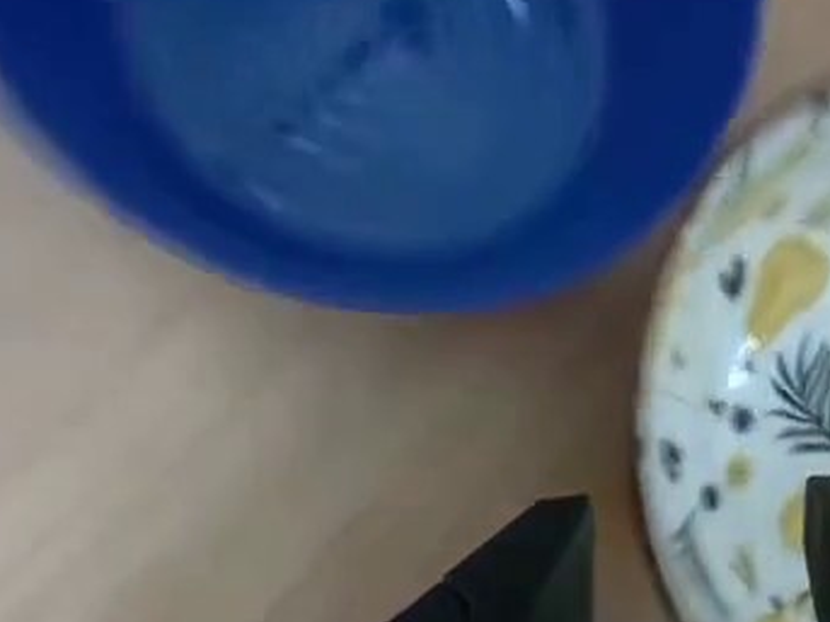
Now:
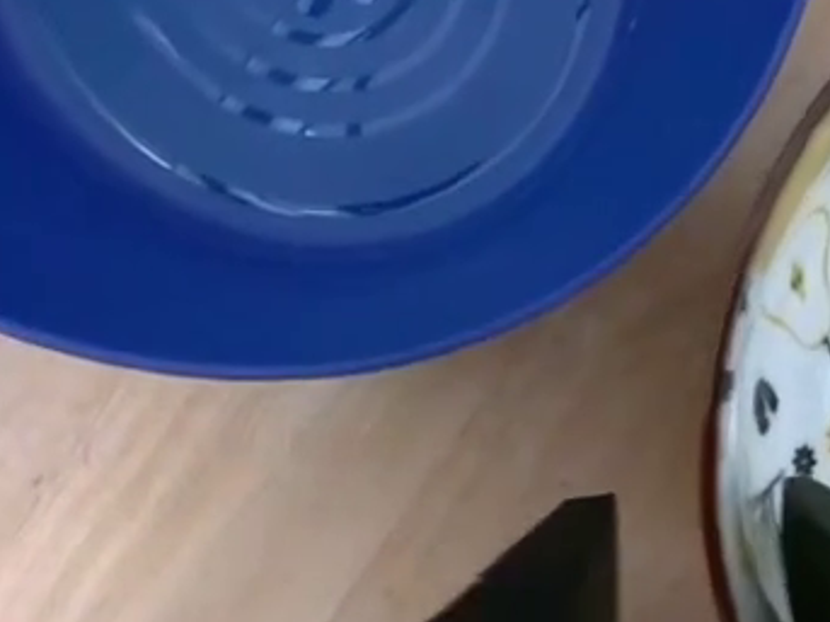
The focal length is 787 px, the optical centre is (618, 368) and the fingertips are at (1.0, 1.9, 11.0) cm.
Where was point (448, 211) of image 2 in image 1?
[422, 246]
